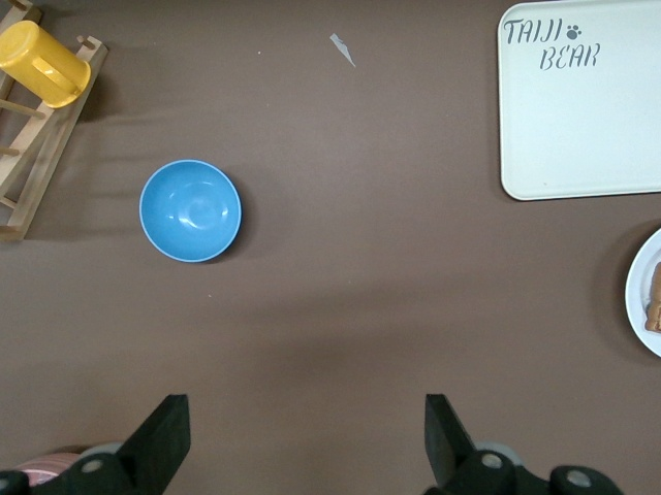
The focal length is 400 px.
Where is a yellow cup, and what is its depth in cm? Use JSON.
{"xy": [33, 57], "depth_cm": 44.3}
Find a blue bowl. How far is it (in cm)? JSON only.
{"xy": [189, 200], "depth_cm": 55.8}
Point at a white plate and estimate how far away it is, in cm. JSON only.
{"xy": [638, 281], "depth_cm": 55.7}
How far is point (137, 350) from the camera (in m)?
0.594
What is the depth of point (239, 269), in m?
0.581
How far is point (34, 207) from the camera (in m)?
0.564
